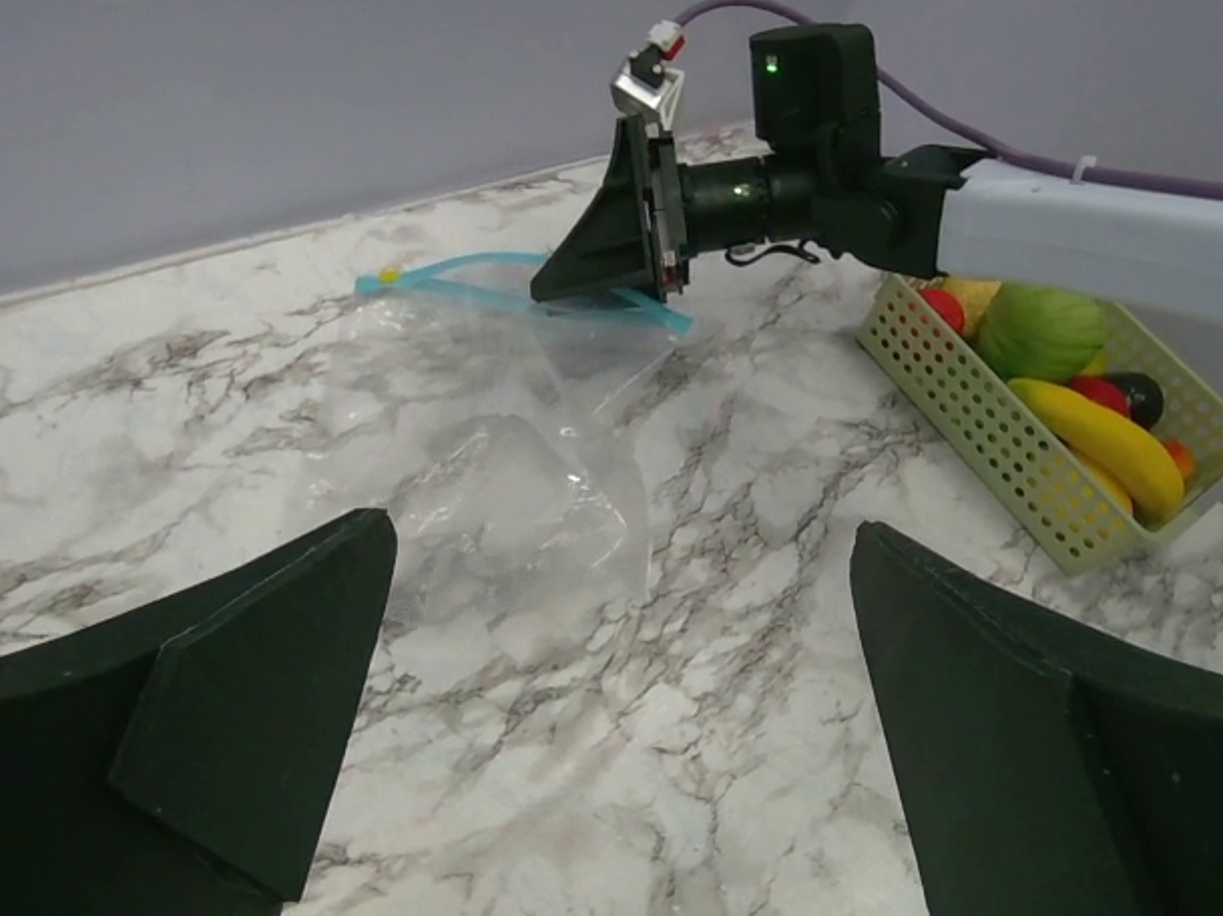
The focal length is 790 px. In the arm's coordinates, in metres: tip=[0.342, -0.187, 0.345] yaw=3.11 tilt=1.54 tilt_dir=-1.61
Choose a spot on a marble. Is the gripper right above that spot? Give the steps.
Marble: pixel (653, 746)
Spot straight below the gripper: (475, 864)
Error right in the picture ≈ 0.093 m
Error up in the picture ≈ 0.067 m
Picture right, in the arm's axes = (cos(yaw), sin(yaw)) = (cos(3.11), sin(3.11)) = (-1.000, 0.032)
Picture up, in the arm's axes = (-sin(yaw), cos(yaw)) = (-0.032, -1.000)
Move = error right × picture right + error up × picture up = 0.093 × (-1.000, 0.032) + 0.067 × (-0.032, -1.000) = (-0.095, -0.064) m
Target = tip + move = (0.342, -0.187) + (-0.095, -0.064) = (0.247, -0.251) m
Length of the move = √((-0.095)² + (-0.064)²) = 0.115 m
Lined up (within 0.02 m)? 0.115 ≥ 0.02, so no
